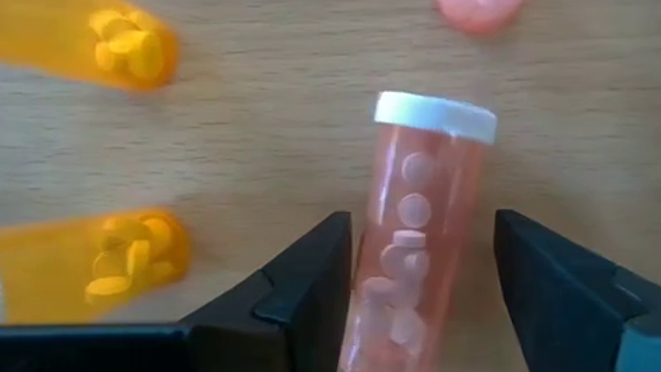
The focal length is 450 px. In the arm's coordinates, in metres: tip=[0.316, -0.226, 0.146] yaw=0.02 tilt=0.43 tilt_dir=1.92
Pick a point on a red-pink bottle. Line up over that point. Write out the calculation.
Red-pink bottle: pixel (413, 234)
Spot straight below the gripper: (432, 227)
Error right in the image: about -0.003 m
Error up in the image: about 0.000 m
Image right, in the arm's axes = (cos(yaw), sin(yaw)) = (cos(0.02), sin(0.02)) = (1.000, 0.020)
Image up, in the arm's axes = (-sin(yaw), cos(yaw)) = (-0.020, 1.000)
Move = error right * image right + error up * image up = -0.003 * (1.000, 0.020) + 0.000 * (-0.020, 1.000) = (-0.003, 0.000) m
Goal = tip + move = (0.316, -0.226) + (-0.003, 0.000) = (0.313, -0.226) m
Distance to move = sqrt((-0.003)^2 + 0.000^2) = 0.003 m
Already lined up (within 0.02 m)? 0.003 < 0.02, so yes
